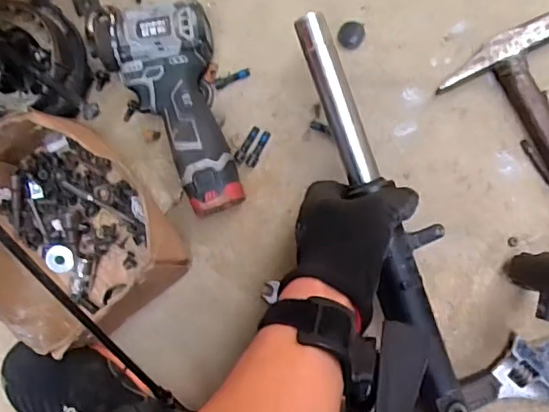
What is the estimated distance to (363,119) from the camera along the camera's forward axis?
52.6 centimetres

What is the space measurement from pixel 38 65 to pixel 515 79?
43.2cm

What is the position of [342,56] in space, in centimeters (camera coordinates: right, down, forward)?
(6.5, -14.1, 52.5)

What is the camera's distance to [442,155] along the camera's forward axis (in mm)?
518

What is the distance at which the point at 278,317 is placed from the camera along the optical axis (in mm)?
322

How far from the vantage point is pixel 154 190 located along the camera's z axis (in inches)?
21.56

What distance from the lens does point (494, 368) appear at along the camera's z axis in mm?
496

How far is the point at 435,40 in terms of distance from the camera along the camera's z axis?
520 millimetres

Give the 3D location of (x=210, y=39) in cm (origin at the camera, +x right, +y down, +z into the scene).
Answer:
(-6.3, -16.3, 54.5)

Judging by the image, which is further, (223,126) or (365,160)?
(223,126)

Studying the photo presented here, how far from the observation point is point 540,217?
49.4 cm

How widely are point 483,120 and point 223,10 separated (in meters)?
0.27

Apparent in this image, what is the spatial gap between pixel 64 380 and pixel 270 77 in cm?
33.8

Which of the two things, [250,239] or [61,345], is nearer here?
[61,345]

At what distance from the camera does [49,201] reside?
554mm

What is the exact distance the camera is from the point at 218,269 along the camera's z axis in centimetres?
53.4

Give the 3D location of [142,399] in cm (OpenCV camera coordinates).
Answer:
(-11.6, 17.1, 48.1)

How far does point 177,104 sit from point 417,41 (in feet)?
0.76

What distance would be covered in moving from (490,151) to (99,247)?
0.39 m

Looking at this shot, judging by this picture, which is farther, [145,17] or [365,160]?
[145,17]

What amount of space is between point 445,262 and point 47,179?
0.40 m
